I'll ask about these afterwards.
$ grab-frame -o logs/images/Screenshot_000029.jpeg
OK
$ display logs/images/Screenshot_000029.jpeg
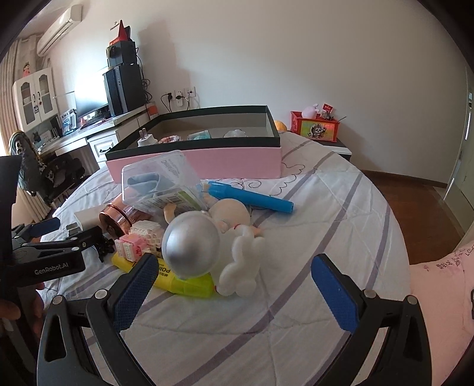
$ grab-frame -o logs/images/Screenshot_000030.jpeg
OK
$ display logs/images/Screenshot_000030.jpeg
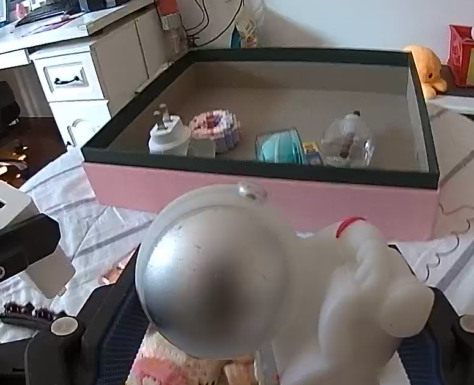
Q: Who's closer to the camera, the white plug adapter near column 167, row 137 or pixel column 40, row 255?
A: pixel column 40, row 255
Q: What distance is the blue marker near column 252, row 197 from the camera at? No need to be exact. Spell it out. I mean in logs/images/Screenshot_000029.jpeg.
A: nineteen centimetres
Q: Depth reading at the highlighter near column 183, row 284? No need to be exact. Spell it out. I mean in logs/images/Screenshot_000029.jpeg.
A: twelve centimetres
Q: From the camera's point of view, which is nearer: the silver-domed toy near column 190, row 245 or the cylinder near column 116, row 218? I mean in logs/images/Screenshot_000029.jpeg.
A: the silver-domed toy
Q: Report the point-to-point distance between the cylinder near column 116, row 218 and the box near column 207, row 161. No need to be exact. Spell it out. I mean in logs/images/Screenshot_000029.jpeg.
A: fourteen centimetres
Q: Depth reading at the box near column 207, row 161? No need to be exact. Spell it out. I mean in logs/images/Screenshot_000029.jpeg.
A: twenty-four centimetres
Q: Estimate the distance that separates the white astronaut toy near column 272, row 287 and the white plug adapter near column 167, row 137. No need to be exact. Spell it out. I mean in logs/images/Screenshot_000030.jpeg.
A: twenty-four centimetres
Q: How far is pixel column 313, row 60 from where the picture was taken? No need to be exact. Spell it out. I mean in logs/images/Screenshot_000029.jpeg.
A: ninety-five centimetres
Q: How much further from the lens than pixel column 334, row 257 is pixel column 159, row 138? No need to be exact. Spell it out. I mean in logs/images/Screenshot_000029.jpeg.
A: twenty-seven centimetres
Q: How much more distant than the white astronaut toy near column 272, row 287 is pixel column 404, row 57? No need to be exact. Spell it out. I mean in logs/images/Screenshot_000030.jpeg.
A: thirty centimetres
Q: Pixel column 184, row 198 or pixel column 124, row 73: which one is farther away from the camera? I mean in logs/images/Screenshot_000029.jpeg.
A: pixel column 124, row 73
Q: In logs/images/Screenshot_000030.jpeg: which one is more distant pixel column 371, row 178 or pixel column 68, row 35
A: pixel column 68, row 35
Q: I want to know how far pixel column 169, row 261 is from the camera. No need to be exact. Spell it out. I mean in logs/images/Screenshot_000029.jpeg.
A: eleven centimetres
